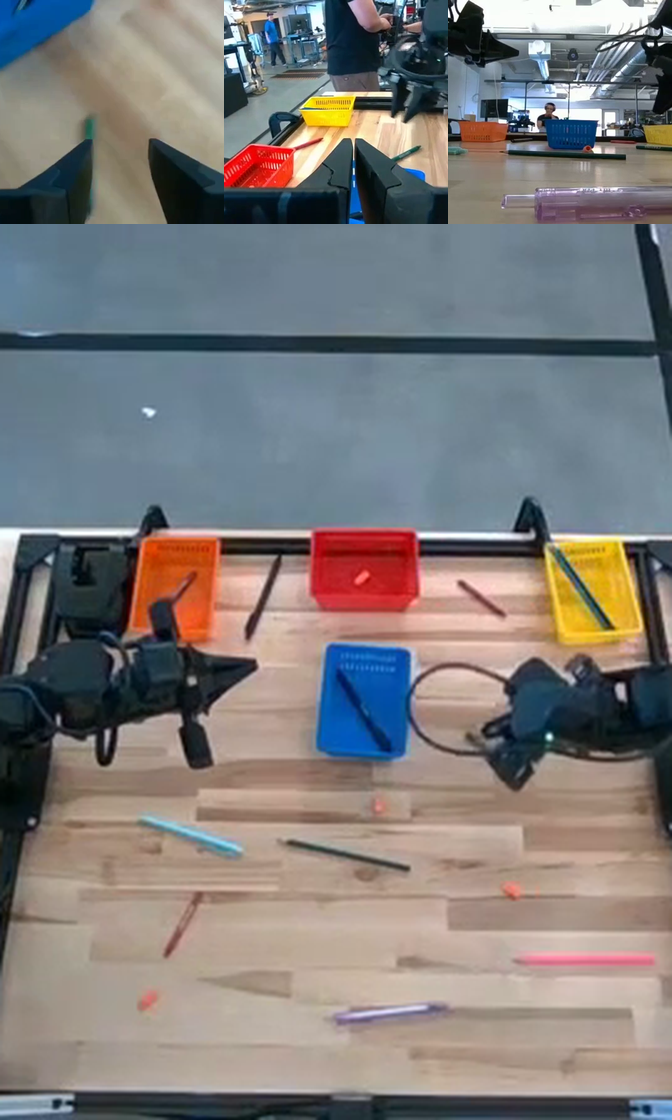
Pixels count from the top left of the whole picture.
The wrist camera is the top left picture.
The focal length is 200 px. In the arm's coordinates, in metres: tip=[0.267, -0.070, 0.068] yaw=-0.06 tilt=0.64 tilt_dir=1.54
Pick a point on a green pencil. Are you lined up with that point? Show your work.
Green pencil: pixel (89, 127)
Going straight down, the gripper lands at: (116, 156)
Gap right in the picture ≈ -0.025 m
Gap up in the picture ≈ 0.026 m
Picture right, in the arm's axes = (cos(yaw), sin(yaw)) = (cos(-0.06), sin(-0.06)) = (0.998, -0.060)
Picture up, in the arm's axes = (-sin(yaw), cos(yaw)) = (0.060, 0.998)
Move = gap right * picture right + gap up * picture up = -0.025 * (0.998, -0.060) + 0.026 * (0.060, 0.998) = (-0.023, 0.027) m
Goal = tip + move = (0.267, -0.070) + (-0.023, 0.027) = (0.244, -0.043) m
Distance to move = sqrt((-0.023)^2 + 0.027^2) = 0.035 m
Lined up (within 0.02 m)? 0.035 >= 0.02, so no
